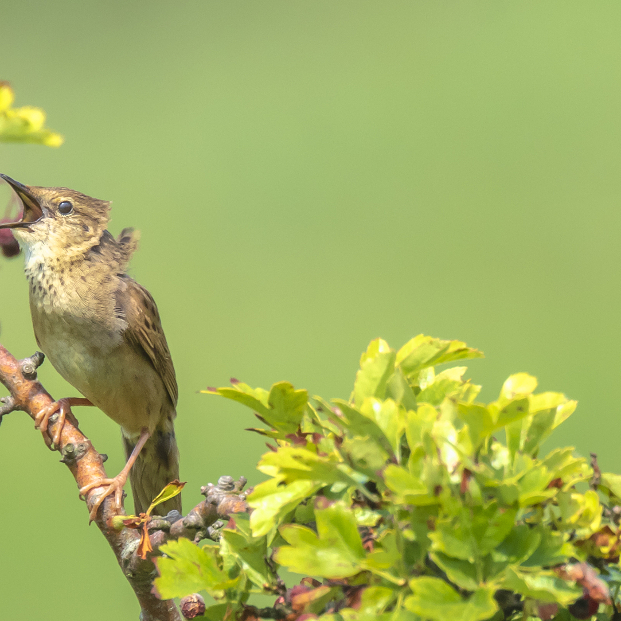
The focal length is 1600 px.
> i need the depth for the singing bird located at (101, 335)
Approx. 52.6 centimetres.
